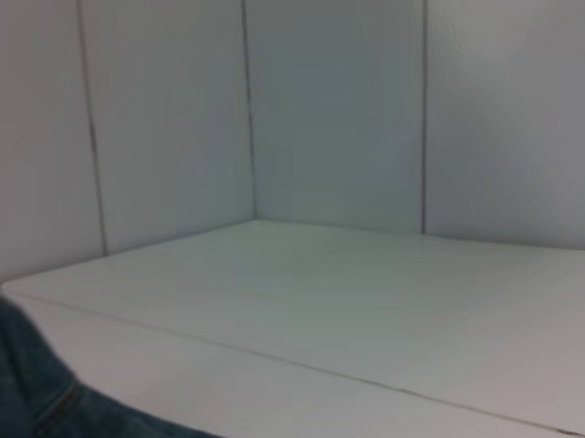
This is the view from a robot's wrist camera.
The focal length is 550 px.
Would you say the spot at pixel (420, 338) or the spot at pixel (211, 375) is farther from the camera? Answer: the spot at pixel (420, 338)
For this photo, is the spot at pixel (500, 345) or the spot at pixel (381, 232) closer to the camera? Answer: the spot at pixel (500, 345)
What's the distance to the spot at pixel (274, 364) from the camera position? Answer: 46.8cm
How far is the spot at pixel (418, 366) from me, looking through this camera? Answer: 45.9cm
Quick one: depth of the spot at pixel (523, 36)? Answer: 83.9cm
